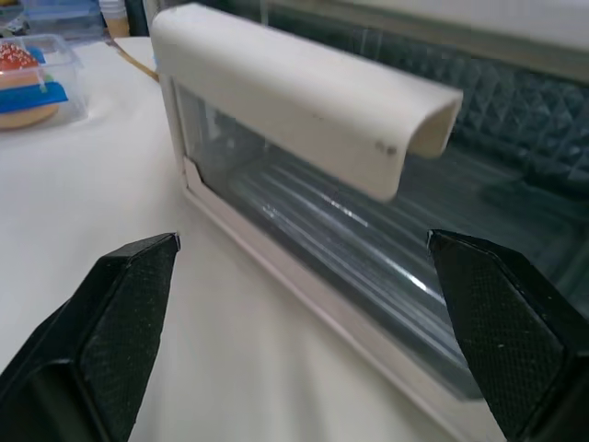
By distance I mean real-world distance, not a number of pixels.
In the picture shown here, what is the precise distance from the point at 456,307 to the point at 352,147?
0.048 m

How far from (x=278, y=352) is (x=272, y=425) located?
40 millimetres

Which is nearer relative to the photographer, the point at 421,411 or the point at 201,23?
the point at 201,23

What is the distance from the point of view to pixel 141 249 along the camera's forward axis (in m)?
0.083

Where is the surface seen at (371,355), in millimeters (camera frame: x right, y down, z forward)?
(43, 70, 188)

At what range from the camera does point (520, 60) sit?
0.294ft

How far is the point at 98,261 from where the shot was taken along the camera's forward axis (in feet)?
0.251

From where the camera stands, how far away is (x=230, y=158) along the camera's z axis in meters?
0.278

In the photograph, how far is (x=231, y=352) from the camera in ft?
0.694

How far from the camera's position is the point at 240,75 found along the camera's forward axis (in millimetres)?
124

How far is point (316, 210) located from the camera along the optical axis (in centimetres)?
27.1

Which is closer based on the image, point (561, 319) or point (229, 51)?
point (561, 319)

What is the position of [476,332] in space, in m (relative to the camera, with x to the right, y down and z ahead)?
(0.040, 0.024, 0.078)

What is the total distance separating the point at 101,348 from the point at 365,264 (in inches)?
7.37

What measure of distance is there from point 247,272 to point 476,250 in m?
0.195

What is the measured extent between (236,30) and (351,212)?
16.5 centimetres

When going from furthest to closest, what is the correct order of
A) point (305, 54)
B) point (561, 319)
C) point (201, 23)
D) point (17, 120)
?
point (17, 120) > point (201, 23) > point (305, 54) > point (561, 319)

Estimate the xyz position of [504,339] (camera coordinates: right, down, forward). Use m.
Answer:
(0.041, 0.023, 0.068)

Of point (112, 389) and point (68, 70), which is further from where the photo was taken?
point (68, 70)

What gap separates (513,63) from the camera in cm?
9.3

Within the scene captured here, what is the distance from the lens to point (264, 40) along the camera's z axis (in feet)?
0.413

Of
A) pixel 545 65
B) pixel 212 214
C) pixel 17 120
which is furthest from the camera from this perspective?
pixel 17 120

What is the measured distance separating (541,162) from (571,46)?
8.84 inches
